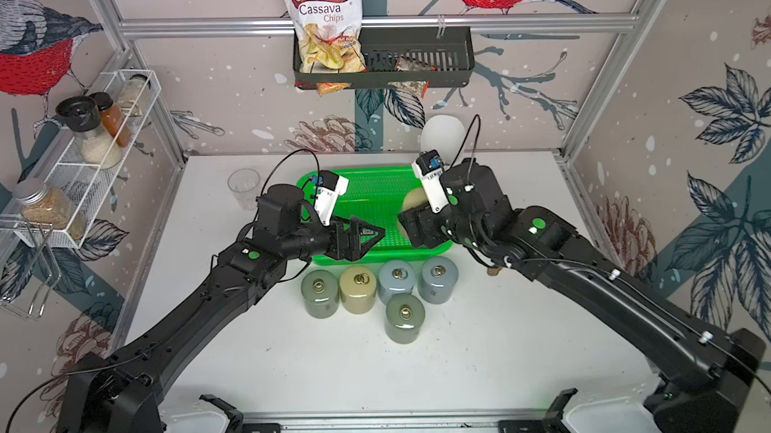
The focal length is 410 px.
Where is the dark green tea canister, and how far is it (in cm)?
(320, 288), 84.7 cm
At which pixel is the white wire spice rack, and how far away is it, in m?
(130, 95), 0.854 m
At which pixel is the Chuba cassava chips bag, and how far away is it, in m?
(331, 40), 0.880 m
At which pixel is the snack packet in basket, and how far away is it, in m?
(403, 64), 0.925 m
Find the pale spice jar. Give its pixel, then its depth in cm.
(132, 98), 85.1 cm
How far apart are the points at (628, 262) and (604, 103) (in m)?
0.42
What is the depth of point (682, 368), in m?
0.41
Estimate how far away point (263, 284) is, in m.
0.58
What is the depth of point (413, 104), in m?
1.17
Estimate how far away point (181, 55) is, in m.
1.02
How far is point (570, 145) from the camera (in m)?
1.22
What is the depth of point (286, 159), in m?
0.59
